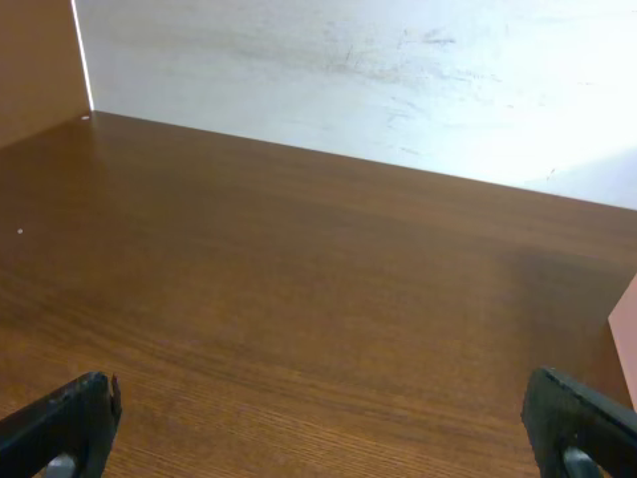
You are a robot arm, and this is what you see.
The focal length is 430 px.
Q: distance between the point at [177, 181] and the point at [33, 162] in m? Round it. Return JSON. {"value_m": 0.19}
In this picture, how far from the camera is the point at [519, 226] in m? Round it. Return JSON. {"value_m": 0.51}
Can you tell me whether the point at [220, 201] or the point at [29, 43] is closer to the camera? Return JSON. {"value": "point at [220, 201]"}
